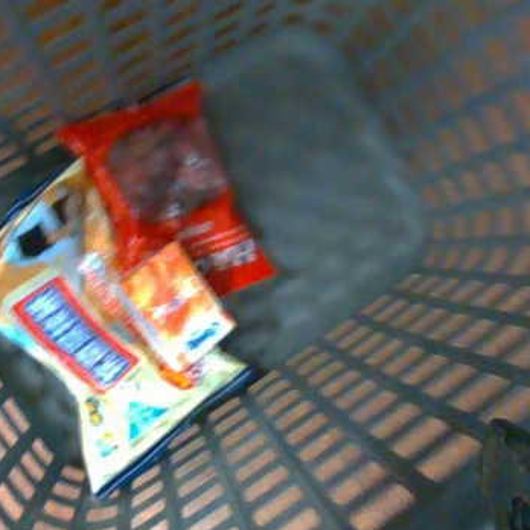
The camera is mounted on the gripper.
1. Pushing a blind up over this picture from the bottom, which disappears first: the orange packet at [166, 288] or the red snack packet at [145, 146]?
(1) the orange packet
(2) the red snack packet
(1) the orange packet
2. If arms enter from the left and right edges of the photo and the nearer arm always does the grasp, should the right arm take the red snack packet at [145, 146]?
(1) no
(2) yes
(1) no
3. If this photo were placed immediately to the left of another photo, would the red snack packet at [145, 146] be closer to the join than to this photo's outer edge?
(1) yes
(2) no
(2) no
